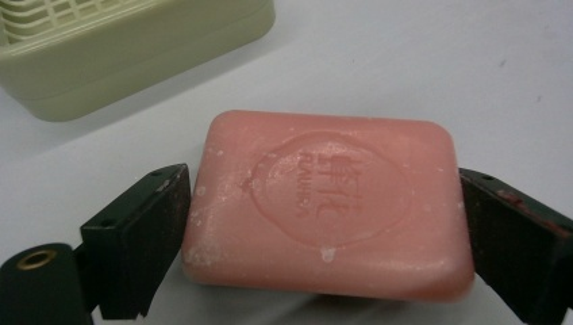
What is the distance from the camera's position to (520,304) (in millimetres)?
66

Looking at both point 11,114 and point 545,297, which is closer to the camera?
point 545,297

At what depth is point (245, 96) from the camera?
0.129 m

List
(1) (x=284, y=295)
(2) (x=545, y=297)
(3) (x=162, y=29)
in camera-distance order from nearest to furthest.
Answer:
1. (2) (x=545, y=297)
2. (1) (x=284, y=295)
3. (3) (x=162, y=29)

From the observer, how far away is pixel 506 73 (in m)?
0.132

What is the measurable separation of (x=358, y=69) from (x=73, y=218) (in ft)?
0.428

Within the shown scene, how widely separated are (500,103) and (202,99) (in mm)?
129

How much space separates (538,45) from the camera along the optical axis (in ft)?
0.455

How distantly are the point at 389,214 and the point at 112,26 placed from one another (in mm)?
114

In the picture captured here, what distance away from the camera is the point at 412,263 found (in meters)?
0.067

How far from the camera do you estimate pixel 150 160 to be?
116mm

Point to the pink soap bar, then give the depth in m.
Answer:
(327, 203), 0.073 m

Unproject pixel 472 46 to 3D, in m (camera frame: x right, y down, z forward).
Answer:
(0.089, -0.055, 0.139)

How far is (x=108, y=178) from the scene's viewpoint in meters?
0.113

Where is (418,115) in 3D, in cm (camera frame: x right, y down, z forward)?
(5.5, -2.0, 12.3)

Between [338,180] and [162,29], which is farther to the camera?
[162,29]

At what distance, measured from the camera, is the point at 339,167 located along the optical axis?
77 millimetres

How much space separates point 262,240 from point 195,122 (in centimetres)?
7.2
